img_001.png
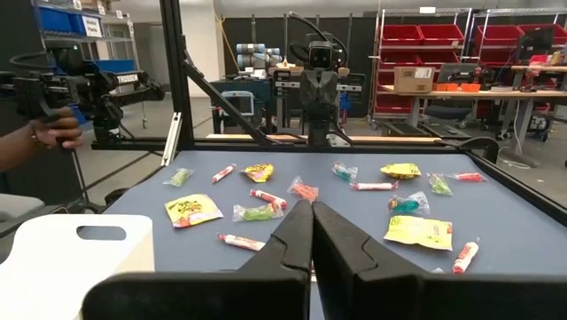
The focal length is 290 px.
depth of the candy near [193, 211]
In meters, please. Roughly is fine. Roughly 0.5 m.
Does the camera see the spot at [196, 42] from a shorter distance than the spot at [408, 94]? No.
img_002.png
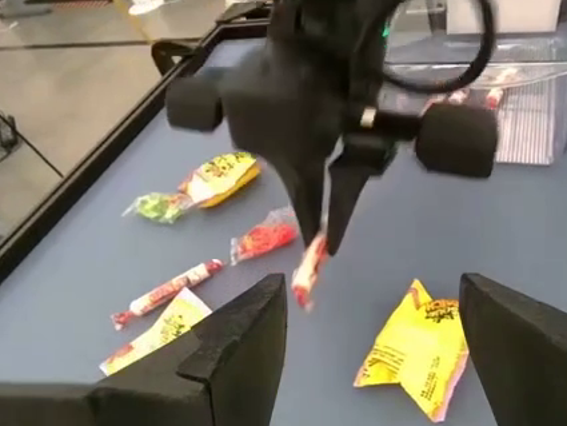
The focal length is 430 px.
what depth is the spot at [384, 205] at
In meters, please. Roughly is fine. Roughly 0.4 m.
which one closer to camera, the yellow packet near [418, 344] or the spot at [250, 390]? The spot at [250, 390].
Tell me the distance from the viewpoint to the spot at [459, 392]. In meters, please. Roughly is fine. Roughly 0.2 m.
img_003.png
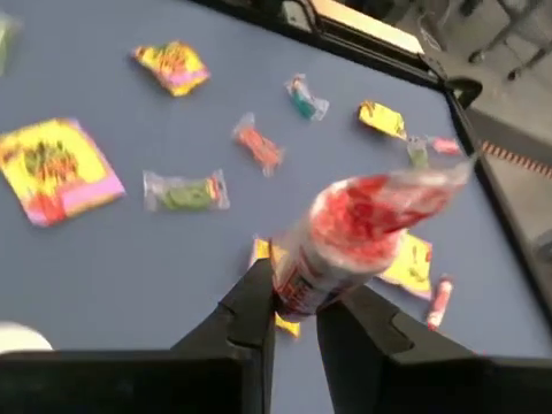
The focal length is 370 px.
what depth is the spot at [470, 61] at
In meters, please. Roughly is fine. Roughly 3.4 m.
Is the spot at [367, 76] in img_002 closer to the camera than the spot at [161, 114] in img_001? Yes.
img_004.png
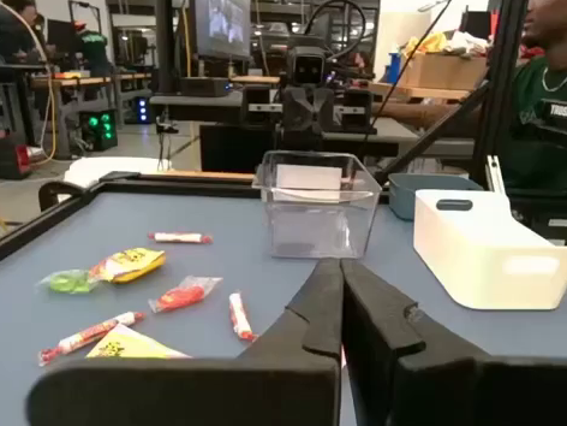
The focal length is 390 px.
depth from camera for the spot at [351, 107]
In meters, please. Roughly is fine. Roughly 0.6 m.
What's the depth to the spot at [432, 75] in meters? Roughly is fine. Roughly 2.1 m.
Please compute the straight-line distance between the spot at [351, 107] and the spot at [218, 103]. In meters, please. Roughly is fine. Roughly 0.6 m.
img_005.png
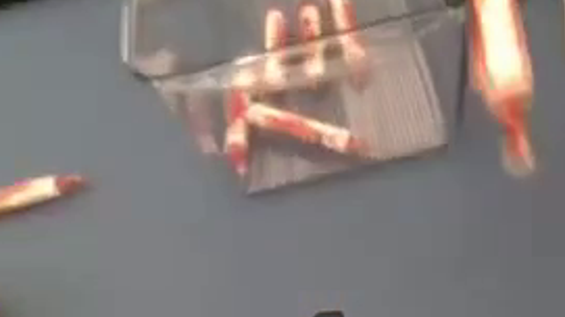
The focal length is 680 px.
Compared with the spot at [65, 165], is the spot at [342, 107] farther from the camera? No.
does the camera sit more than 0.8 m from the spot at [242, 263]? No.
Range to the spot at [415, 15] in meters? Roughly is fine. Roughly 0.3 m.
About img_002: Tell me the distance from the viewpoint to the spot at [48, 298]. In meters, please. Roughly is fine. Roughly 0.4 m.
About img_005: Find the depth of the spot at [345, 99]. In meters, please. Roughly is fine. Roughly 0.3 m.
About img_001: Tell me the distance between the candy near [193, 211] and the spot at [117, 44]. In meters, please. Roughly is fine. Roughly 4.8 m.
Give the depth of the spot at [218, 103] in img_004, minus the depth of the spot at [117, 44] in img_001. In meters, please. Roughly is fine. -3.1 m.
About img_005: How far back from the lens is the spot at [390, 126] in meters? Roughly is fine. Roughly 0.3 m.
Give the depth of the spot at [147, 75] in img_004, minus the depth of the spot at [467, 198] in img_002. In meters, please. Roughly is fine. 5.2 m.
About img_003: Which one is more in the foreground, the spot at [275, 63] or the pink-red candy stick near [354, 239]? The pink-red candy stick near [354, 239].
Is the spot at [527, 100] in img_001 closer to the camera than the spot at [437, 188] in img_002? No.
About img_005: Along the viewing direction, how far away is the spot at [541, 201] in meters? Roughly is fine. Roughly 0.3 m.
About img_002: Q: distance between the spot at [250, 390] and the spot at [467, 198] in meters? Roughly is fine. Roughly 0.3 m.
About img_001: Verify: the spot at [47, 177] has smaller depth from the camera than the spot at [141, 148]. No.
